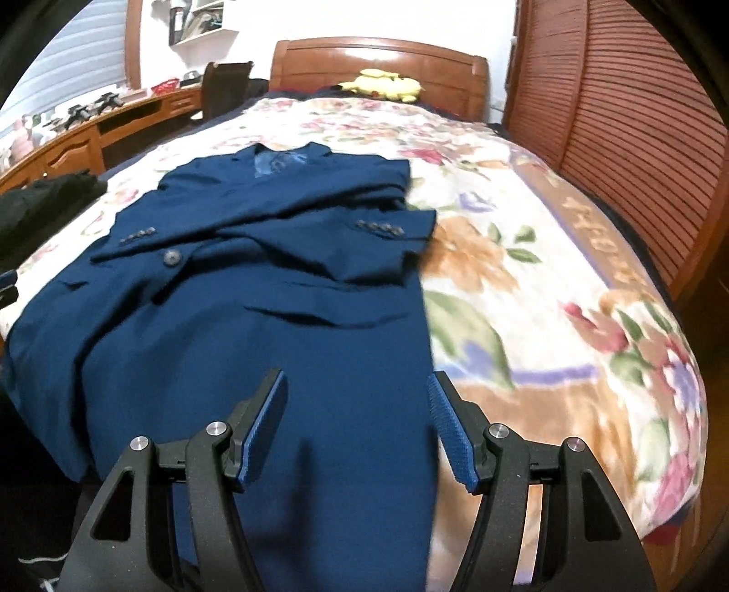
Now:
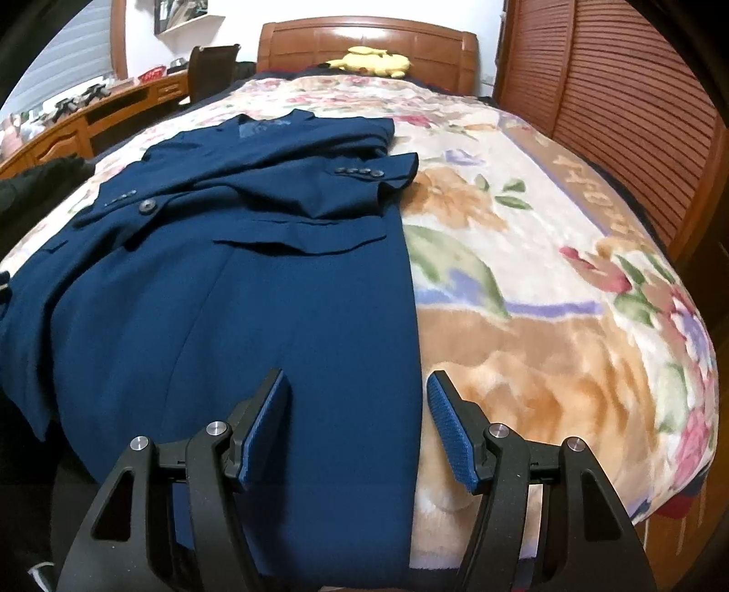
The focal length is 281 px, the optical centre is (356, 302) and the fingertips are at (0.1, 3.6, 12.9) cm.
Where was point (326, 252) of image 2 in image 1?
[353, 324]
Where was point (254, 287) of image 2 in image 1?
[289, 362]
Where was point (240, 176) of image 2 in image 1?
[264, 228]
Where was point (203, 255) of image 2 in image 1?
[236, 323]
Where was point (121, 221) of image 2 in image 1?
[147, 274]
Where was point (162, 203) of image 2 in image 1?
[187, 255]
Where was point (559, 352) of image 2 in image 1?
[554, 418]
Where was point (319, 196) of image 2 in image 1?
[343, 258]
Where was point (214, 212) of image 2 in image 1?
[240, 267]
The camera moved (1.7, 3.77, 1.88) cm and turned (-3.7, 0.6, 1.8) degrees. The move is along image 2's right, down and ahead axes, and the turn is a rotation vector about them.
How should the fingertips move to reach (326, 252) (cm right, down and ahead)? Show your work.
Same point in image 1: (353, 324)
Lens distortion: small
Corrected for the turn = (353, 324) rotated by (3.7, -0.6, -1.8) degrees = (350, 306)
Parallax in y = 306 - 252 = 54 px
Pixels from centre = 306 - 302 = 4 px
Depth = (focal length * move down - pixels from centre * move ahead) / parallax = (281 * 3.77 - 4 * 1.88) / 54 = (1059.37 - 7.52) / 54 = 1051.85 / 54 = 19.5 cm
Right of the camera = (x - centre x) * depth / focal length = (326 - 356) * 19.5 / 281 = -2.1 cm
Down from the camera = (y - centre y) * depth / focal length = (252 - 302) * 19.5 / 281 = -3.5 cm
From the fingertips = (right, down, depth) - fingertips = (-2.1, -3.5, 19.5) - (0.1, 3.6, 12.9) = (-2.2, -7.1, 6.6) cm
Is that point where the fingertips would close? no
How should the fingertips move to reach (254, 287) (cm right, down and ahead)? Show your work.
Same point in image 1: (289, 362)
Lens distortion: small
Corrected for the turn = (289, 362) rotated by (3.7, -0.6, -1.8) degrees = (288, 345)
Parallax in y = 345 - 287 = 58 px
Pixels from centre = 345 - 302 = 43 px
Depth = (focal length * move down - pixels from centre * move ahead) / parallax = (281 * 3.77 - 43 * 1.88) / 58 = (1059.37 - 80.84) / 58 = 978.53 / 58 = 16.9 cm
Right of the camera ≈ -6.5 cm
Down from the camera ≈ -0.9 cm
From the fingertips = (right, down, depth) - fingertips = (-6.5, -0.9, 16.9) - (0.1, 3.6, 12.9) = (-6.6, -4.5, 4.0) cm
Is that point where the fingertips would close? no
